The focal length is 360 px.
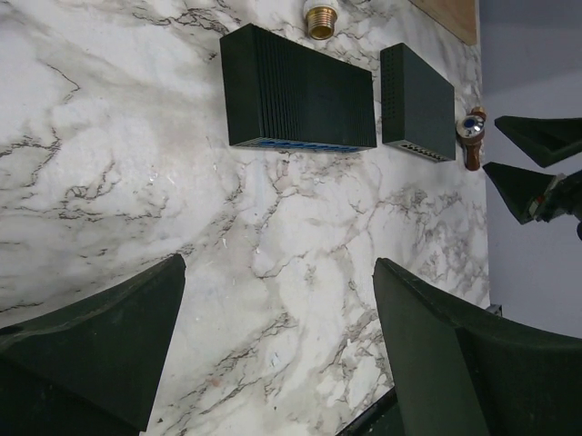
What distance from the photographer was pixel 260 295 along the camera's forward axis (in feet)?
0.785

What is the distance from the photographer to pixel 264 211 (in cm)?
24.4

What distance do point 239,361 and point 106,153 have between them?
0.473 ft

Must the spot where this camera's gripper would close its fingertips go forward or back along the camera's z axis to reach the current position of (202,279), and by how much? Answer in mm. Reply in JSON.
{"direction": "forward", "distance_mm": 57}

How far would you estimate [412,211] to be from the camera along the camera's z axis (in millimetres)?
424

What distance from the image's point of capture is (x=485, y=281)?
66.1cm

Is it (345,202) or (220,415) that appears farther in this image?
(345,202)

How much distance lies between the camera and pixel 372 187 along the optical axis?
354mm

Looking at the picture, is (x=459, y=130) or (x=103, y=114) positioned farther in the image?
(x=459, y=130)

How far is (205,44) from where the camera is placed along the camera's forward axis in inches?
8.28

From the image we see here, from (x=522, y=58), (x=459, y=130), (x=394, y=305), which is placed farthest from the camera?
(x=522, y=58)

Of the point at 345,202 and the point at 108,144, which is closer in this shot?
the point at 108,144

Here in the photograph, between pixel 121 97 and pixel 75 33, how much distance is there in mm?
31

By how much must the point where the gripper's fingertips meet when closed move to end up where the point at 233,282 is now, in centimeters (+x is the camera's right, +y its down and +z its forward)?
(-3.1, 1.9, 7.4)

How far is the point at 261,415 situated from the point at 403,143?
0.285m

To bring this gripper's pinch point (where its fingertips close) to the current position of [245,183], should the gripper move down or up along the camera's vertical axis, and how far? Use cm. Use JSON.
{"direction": "up", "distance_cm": 4.4}

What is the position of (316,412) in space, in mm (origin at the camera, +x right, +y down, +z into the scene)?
(19, 152, 282)

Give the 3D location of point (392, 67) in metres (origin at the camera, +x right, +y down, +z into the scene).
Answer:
(0.101, -0.158, 0.362)

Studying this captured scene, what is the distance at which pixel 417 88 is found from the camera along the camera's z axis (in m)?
0.380

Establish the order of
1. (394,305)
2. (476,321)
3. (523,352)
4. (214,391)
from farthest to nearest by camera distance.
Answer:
1. (214,391)
2. (394,305)
3. (476,321)
4. (523,352)

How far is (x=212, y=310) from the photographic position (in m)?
0.211

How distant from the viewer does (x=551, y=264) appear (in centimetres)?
65.2

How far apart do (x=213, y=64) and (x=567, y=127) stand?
345mm

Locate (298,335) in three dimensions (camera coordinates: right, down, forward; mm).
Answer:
(4, 85, 268)

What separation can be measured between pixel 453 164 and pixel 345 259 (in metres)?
0.321

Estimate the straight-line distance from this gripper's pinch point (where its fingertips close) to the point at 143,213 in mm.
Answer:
80

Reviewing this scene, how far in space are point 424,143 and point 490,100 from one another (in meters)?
0.422
